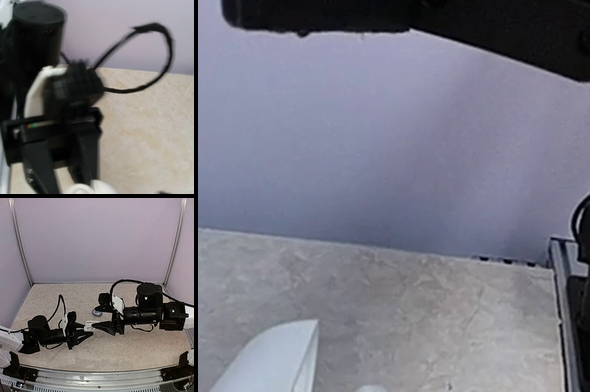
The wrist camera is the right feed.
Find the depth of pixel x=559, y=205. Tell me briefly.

718 mm or so.

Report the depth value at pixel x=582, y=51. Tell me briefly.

Estimated at 131 mm.

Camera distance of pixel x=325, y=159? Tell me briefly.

The depth is 754 mm.

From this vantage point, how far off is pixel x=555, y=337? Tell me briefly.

It's 521 mm away.

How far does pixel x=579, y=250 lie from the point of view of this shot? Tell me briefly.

Approximately 485 mm.

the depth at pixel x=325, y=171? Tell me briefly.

It's roughly 759 mm from the lens.

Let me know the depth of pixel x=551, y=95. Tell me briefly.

Roughly 677 mm from the viewpoint.

